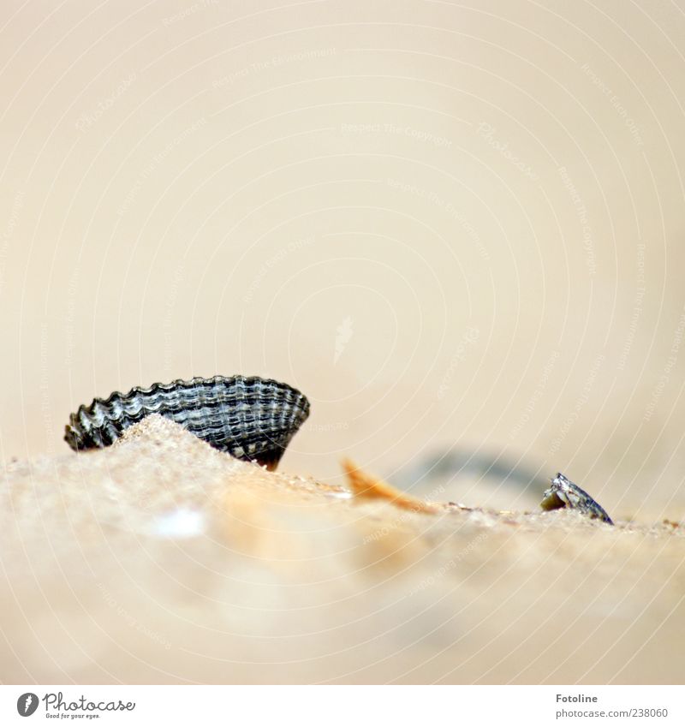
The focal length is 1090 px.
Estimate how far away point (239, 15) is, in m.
0.13
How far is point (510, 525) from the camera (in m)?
0.12
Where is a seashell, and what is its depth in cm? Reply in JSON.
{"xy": [203, 415], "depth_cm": 12.3}
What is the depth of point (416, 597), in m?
0.11
